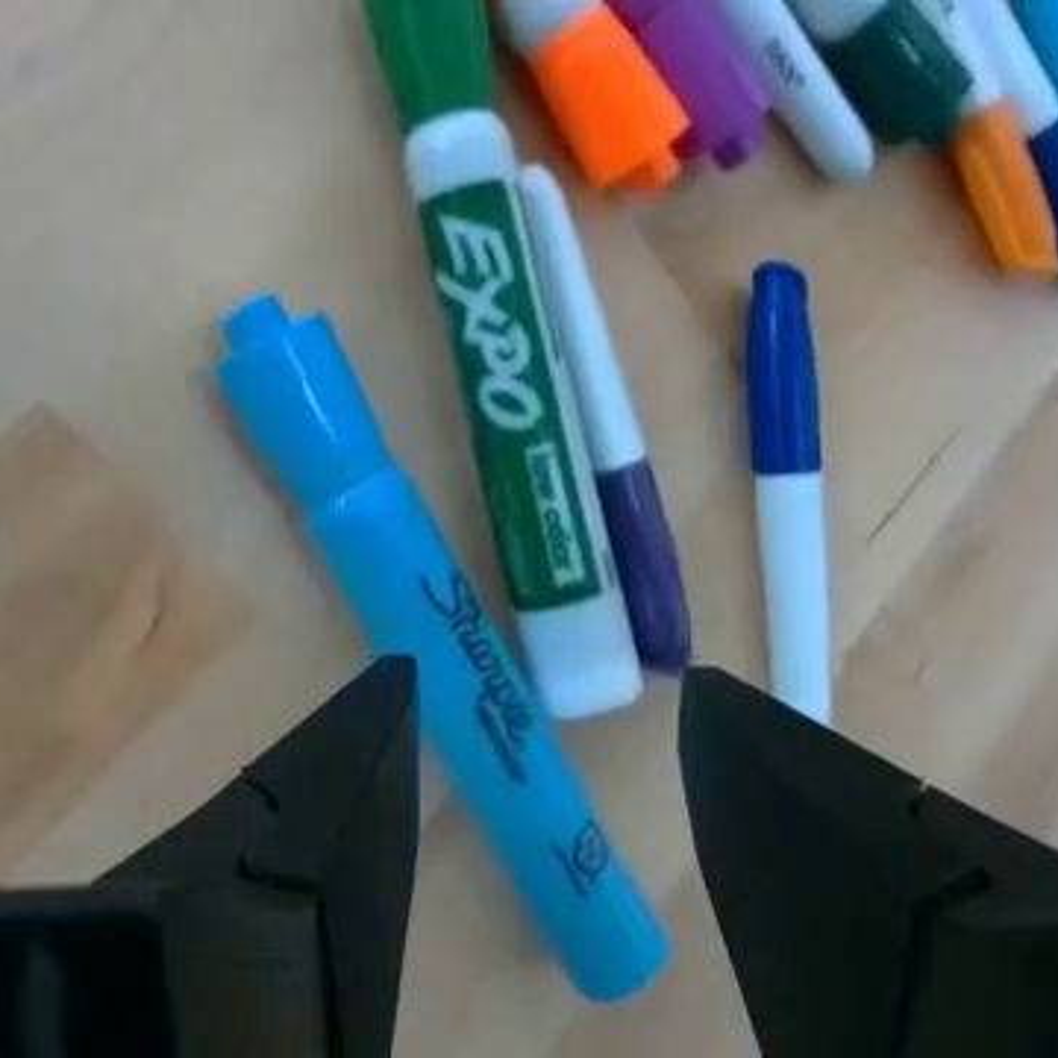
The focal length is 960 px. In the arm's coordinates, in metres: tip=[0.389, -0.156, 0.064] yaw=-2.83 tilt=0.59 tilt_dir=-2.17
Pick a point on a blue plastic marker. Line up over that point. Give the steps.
Blue plastic marker: at (286, 380)
Going straight down, the gripper lands at: (445, 671)
Error right in the image: about -0.022 m
Error up in the image: about 0.041 m
Image right, in the arm's axes = (cos(yaw), sin(yaw)) = (cos(-2.83), sin(-2.83)) = (-0.952, -0.307)
Image up, in the arm's axes = (-sin(yaw), cos(yaw)) = (0.307, -0.952)
Move = error right * image right + error up * image up = -0.022 * (-0.952, -0.307) + 0.041 * (0.307, -0.952) = (0.034, -0.032) m
New position = tip + move = (0.389, -0.156) + (0.034, -0.032) = (0.423, -0.188) m
Distance to move = sqrt(0.034^2 + (-0.032)^2) = 0.047 m
Lined up to begin with (within 0.02 m)? 0.047 >= 0.02, so no
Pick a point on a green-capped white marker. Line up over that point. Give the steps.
Green-capped white marker: at (574, 692)
Going straight down, the gripper lands at: (445, 671)
Error right in the image: about 0.023 m
Error up in the image: about -0.004 m
Image right, in the arm's axes = (cos(yaw), sin(yaw)) = (cos(-2.83), sin(-2.83)) = (-0.952, -0.307)
Image up, in the arm's axes = (-sin(yaw), cos(yaw)) = (0.307, -0.952)
Move = error right * image right + error up * image up = 0.023 * (-0.952, -0.307) + (-0.004) * (0.307, -0.952) = (-0.023, -0.003) m
New position = tip + move = (0.389, -0.156) + (-0.023, -0.003) = (0.366, -0.159) m
Distance to move = sqrt((-0.023)^2 + (-0.003)^2) = 0.023 m
Lined up to begin with (within 0.02 m)? 0.023 >= 0.02, so no
